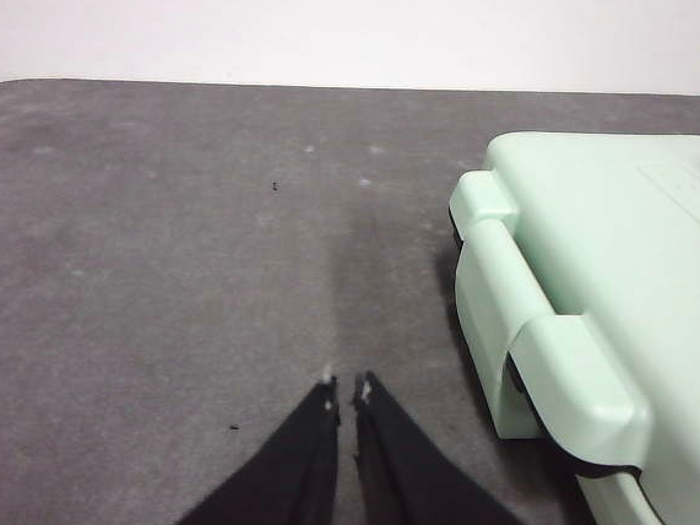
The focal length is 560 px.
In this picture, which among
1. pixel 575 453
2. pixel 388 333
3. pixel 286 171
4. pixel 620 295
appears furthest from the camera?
pixel 286 171

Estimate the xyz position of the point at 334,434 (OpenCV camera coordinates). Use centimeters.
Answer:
(-0.3, 3.3, 10.5)

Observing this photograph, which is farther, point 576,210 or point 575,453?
point 576,210

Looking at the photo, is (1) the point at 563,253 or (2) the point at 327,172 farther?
(2) the point at 327,172

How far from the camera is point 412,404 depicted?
0.270 m

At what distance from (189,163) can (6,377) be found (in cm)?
25.6

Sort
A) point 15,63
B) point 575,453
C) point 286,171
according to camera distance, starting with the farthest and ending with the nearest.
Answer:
point 15,63, point 286,171, point 575,453

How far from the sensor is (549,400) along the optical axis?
185 millimetres

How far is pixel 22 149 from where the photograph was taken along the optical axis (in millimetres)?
492

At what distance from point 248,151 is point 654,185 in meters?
0.343

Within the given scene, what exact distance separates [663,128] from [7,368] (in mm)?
643

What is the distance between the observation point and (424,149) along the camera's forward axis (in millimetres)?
535

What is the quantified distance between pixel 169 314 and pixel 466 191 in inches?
7.02

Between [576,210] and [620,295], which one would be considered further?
[576,210]

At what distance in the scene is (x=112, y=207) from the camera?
16.24 inches

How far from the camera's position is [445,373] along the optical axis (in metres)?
0.288

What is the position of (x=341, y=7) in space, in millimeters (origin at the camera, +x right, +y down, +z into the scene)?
(-10, -291, 637)

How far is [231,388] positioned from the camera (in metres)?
0.272

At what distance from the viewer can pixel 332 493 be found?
11.0cm

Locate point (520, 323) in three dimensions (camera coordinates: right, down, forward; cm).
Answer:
(6.5, 2.3, 21.5)

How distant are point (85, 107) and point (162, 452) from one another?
1.541 feet

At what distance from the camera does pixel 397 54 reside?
672mm

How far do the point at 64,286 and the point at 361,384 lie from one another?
191mm
